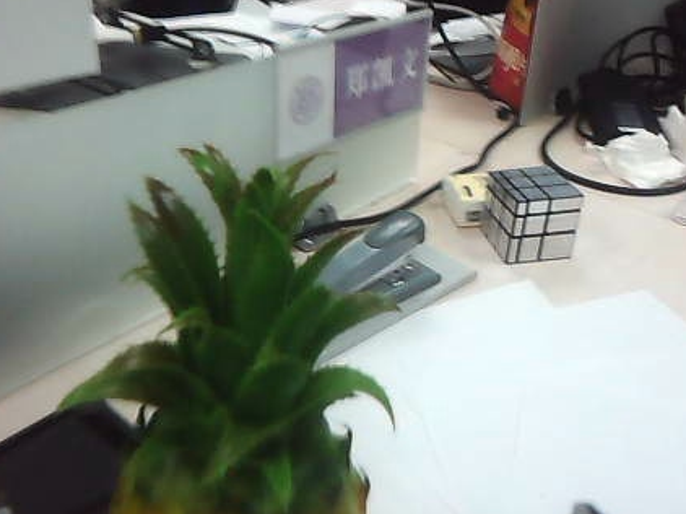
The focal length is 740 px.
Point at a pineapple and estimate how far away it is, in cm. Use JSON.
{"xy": [238, 509], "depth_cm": 23.5}
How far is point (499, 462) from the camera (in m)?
0.412
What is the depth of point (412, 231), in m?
0.524
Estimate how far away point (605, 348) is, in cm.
50.3
